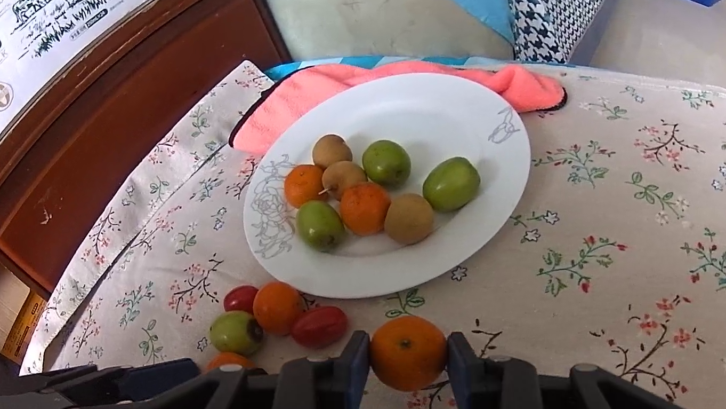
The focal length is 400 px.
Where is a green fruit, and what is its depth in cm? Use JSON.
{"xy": [451, 186], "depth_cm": 22.2}
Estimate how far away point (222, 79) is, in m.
0.428
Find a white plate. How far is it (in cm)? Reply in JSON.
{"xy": [436, 116], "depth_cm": 28.7}
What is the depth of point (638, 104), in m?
0.268
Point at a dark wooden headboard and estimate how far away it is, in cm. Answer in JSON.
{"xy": [75, 142], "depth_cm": 29.2}
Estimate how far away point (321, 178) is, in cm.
25.6
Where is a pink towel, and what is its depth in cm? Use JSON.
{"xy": [297, 94], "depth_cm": 34.4}
